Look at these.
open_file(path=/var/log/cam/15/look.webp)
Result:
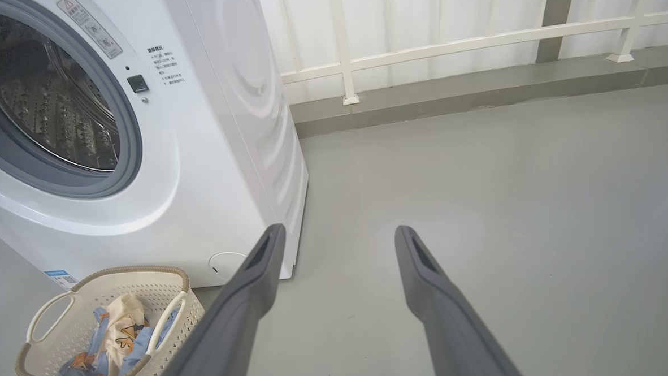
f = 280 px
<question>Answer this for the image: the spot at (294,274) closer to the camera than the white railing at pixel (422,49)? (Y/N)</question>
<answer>Y</answer>
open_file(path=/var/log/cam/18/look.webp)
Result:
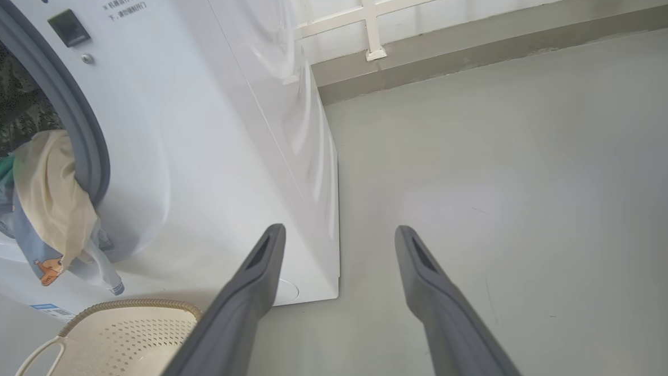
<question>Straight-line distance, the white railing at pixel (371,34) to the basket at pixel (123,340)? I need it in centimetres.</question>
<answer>That's roughly 104.1 centimetres.</answer>
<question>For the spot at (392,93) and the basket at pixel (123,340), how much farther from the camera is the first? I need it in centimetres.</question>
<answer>That's about 47.7 centimetres.</answer>
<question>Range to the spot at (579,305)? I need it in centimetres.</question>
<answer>35.1 centimetres from the camera.</answer>
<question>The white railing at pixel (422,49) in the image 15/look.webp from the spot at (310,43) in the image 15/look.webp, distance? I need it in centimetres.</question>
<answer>44.8 centimetres or so.</answer>
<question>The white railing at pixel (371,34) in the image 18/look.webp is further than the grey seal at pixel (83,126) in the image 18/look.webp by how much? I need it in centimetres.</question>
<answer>It's 70.0 centimetres deeper.</answer>
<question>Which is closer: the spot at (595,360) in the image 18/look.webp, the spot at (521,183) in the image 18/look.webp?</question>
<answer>The spot at (595,360) in the image 18/look.webp is nearer the lens.</answer>
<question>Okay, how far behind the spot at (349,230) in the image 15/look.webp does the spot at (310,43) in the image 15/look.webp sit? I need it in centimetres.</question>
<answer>It's 44.4 centimetres farther away.</answer>
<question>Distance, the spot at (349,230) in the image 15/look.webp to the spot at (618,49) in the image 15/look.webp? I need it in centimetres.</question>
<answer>Just about 118.4 centimetres.</answer>
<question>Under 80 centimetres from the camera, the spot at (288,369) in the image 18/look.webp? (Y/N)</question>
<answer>Y</answer>
